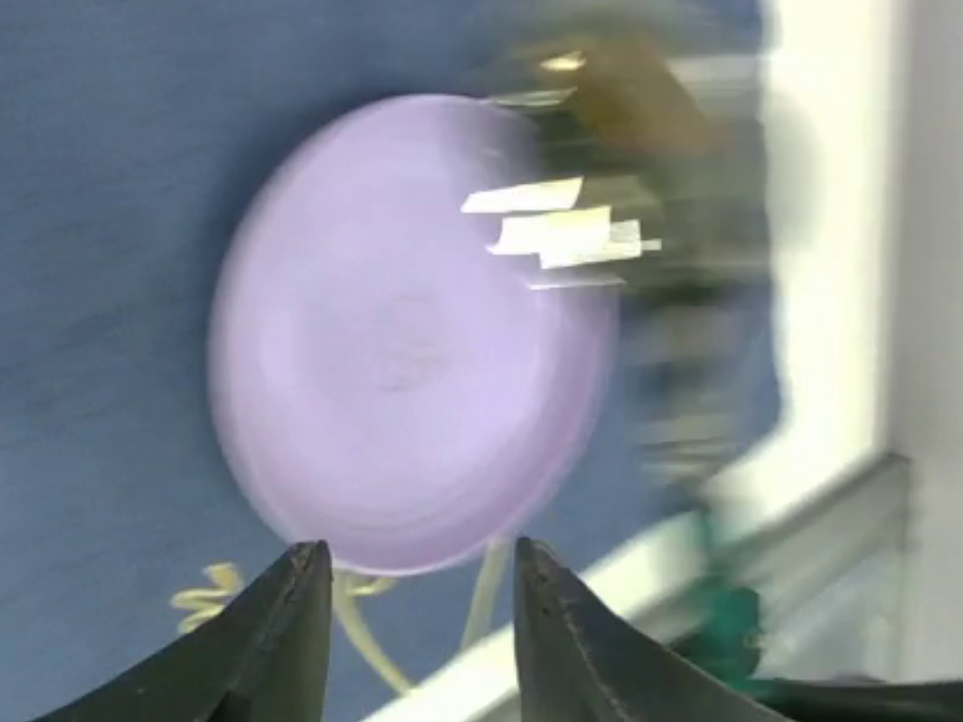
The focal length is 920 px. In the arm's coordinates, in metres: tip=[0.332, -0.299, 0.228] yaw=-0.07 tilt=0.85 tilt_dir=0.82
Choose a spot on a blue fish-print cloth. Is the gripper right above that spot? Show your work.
Blue fish-print cloth: pixel (101, 59)
Spot straight below the gripper: (72, 384)
Offset right in the picture: about 0.019 m
Offset up in the picture: about 0.107 m
Picture right, in the arm's axes = (cos(yaw), sin(yaw)) = (cos(-0.07), sin(-0.07)) = (0.998, -0.070)
Picture up, in the arm's axes = (-sin(yaw), cos(yaw)) = (0.070, 0.998)
Move = offset right * picture right + offset up * picture up = 0.019 * (0.998, -0.070) + 0.107 * (0.070, 0.998) = (0.026, 0.105) m
Target = tip + move = (0.332, -0.299) + (0.026, 0.105) = (0.358, -0.194) m
Distance to move = sqrt(0.026^2 + 0.105^2) = 0.108 m
Lined up (within 0.02 m)? 0.108 >= 0.02, so no
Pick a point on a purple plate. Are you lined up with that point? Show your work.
Purple plate: pixel (407, 398)
Spot straight below the gripper: (72, 384)
Offset right in the picture: about 0.142 m
Offset up in the picture: about -0.022 m
Picture right, in the arm's axes = (cos(yaw), sin(yaw)) = (cos(-0.07), sin(-0.07)) = (0.998, -0.070)
Picture up, in the arm's axes = (-sin(yaw), cos(yaw)) = (0.070, 0.998)
Move = offset right * picture right + offset up * picture up = 0.142 * (0.998, -0.070) + (-0.022) * (0.070, 0.998) = (0.140, -0.032) m
Target = tip + move = (0.332, -0.299) + (0.140, -0.032) = (0.472, -0.331) m
Distance to move = sqrt(0.140^2 + (-0.032)^2) = 0.144 m
Lined up (within 0.02 m)? 0.144 >= 0.02, so no
